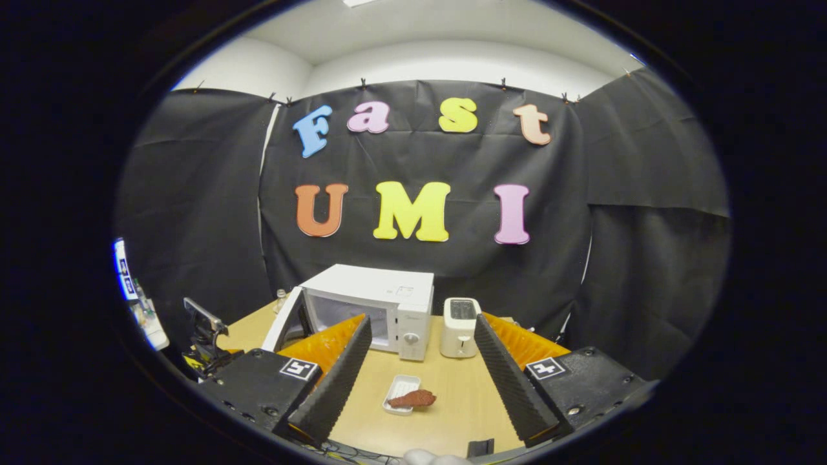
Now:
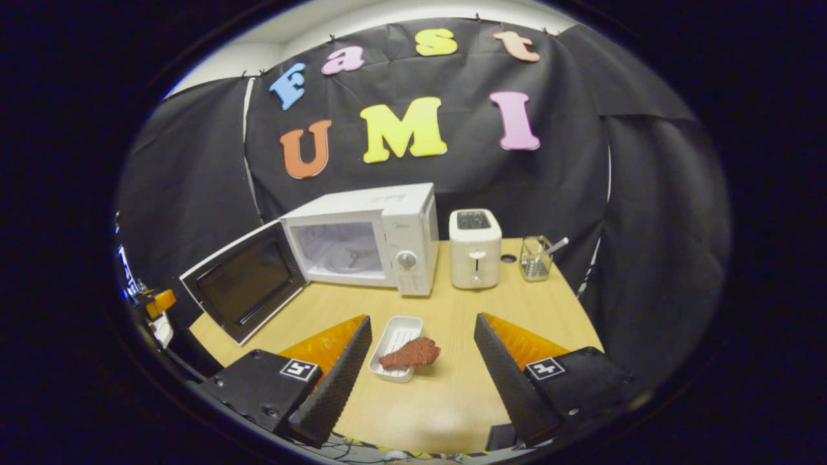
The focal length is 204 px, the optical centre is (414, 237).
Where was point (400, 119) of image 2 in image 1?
[412, 201]
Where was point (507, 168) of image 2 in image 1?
[497, 259]
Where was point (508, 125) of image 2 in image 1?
[505, 220]
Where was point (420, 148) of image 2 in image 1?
[425, 233]
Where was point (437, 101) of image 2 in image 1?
[447, 187]
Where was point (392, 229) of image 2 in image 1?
[404, 319]
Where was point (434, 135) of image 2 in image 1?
[439, 223]
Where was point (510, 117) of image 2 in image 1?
[508, 211]
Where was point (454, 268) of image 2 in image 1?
[444, 343]
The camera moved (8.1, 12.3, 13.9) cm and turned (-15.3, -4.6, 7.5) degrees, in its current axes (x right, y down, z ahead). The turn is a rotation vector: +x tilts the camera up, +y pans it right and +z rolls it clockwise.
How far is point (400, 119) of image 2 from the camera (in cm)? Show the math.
Same point in image 1: (412, 201)
Lens distortion: too large to triangulate
Estimated depth ≈ 71.9 cm
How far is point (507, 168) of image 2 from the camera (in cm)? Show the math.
Same point in image 1: (497, 259)
Lens distortion: too large to triangulate
Estimated depth ≈ 71.1 cm
